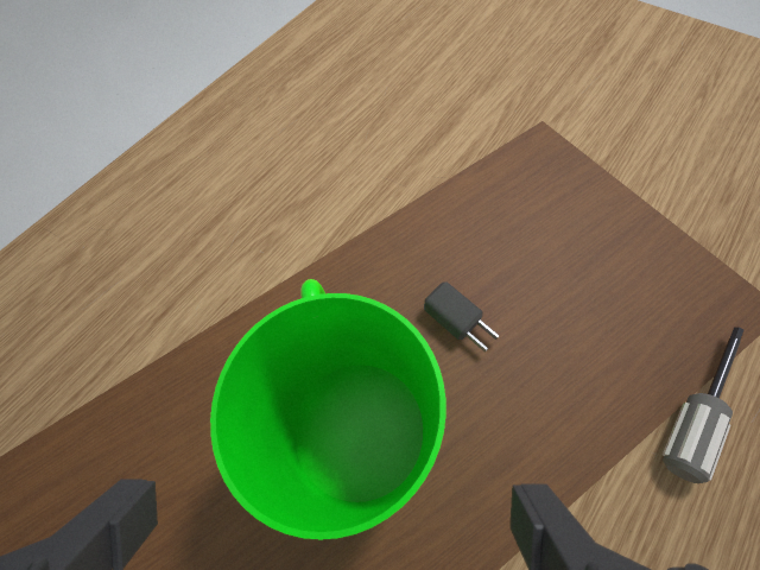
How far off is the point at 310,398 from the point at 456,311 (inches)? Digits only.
4.8
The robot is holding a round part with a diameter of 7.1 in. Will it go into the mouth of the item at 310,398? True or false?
False.
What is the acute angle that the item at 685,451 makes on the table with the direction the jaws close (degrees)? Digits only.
55
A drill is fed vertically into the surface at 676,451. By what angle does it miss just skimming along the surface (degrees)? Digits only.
23
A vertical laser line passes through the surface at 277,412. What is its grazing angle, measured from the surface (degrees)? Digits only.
2
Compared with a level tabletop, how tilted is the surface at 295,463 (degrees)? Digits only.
87
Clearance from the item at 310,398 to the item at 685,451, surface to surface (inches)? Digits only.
5.8
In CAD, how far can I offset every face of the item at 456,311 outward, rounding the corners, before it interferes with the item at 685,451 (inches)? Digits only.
4.7
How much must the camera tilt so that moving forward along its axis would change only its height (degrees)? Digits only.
25
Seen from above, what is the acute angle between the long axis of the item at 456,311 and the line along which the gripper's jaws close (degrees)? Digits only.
45
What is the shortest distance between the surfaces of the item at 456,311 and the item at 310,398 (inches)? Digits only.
1.9
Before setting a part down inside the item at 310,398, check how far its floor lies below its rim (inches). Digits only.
4.7
